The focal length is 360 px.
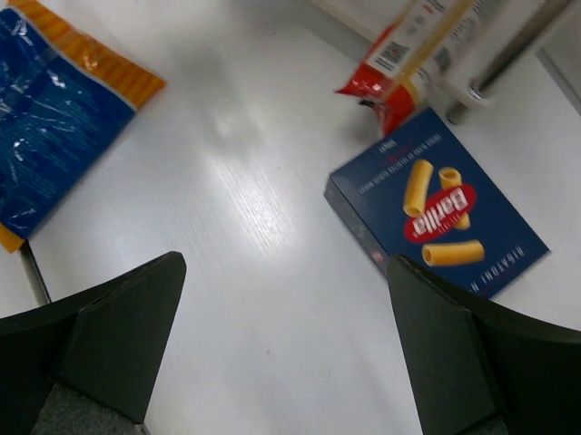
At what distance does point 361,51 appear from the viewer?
48.1cm

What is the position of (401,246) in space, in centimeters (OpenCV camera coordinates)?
(10.2, 3.2, 35.2)

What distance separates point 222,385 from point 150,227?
0.657ft

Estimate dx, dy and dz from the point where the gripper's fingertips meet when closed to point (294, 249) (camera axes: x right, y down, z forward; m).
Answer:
(0.001, 0.022, 0.275)

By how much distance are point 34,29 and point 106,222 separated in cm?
22.0

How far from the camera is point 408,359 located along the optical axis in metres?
0.123

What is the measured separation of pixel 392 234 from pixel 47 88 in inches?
15.83

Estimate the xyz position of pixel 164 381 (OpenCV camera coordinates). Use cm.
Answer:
(-14.8, 18.4, 39.1)

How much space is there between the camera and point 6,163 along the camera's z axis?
1.257 ft

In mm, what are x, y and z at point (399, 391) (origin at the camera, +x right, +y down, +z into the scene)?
(113, 197, 396)

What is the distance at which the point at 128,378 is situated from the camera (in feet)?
0.338

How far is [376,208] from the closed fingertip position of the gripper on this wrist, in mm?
228

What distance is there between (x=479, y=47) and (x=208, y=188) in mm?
357

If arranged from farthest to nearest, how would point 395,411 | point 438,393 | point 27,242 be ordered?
1. point 27,242
2. point 395,411
3. point 438,393

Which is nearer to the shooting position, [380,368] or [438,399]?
[438,399]

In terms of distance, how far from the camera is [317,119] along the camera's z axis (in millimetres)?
459

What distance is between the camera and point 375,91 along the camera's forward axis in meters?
0.360

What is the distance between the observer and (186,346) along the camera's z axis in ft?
1.310

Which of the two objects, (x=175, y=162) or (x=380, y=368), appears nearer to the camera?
(x=380, y=368)

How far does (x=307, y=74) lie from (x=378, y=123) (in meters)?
0.115

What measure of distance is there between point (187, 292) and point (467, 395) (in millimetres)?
375

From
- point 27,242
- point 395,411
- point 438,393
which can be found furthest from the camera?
point 27,242

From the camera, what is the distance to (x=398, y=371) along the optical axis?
0.400 m

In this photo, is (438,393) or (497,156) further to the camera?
(497,156)

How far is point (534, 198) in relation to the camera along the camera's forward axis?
0.445 metres

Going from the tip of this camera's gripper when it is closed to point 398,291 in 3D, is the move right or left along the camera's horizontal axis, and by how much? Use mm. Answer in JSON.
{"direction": "right", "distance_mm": 44}

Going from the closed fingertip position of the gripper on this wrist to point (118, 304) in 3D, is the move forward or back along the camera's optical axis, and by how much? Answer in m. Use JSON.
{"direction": "back", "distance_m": 0.052}
